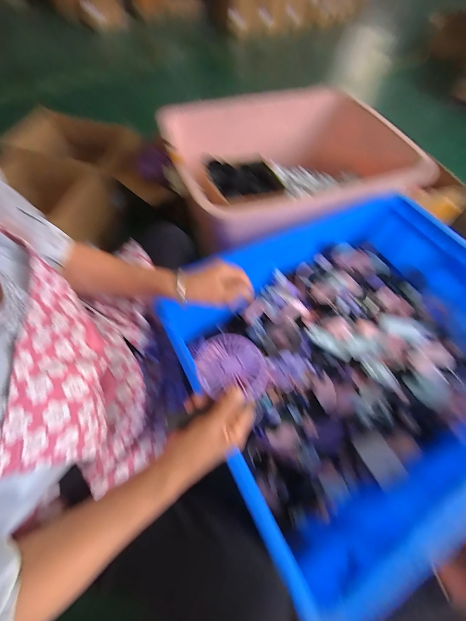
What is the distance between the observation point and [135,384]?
423 mm

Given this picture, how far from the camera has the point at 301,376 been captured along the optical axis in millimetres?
631

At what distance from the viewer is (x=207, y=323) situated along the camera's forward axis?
0.738 meters

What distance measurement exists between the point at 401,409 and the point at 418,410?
32 mm

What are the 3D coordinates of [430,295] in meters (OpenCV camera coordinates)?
(0.535, -0.040, 0.719)

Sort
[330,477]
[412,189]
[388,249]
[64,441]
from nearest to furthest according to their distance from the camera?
[64,441] → [330,477] → [388,249] → [412,189]

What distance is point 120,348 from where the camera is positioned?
0.415m

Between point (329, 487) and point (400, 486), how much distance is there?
0.136 m

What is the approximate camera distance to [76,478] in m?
0.308

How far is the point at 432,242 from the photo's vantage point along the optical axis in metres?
0.668

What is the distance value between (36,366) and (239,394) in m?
0.204

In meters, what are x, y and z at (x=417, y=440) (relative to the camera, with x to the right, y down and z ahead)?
(0.376, 0.265, 0.542)

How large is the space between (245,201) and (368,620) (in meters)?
0.743

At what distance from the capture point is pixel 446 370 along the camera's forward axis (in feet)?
1.978

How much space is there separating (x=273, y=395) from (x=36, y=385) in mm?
509

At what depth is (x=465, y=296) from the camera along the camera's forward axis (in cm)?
65.5

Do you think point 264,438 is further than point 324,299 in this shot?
No

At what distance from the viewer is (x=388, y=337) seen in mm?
636

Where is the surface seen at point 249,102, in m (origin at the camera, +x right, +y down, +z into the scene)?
(0.055, -0.686, 0.877)

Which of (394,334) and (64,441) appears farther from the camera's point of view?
(394,334)

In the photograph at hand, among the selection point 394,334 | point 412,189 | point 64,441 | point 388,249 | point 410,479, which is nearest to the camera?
point 64,441

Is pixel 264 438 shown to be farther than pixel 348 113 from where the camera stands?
No

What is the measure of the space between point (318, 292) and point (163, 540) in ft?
1.923
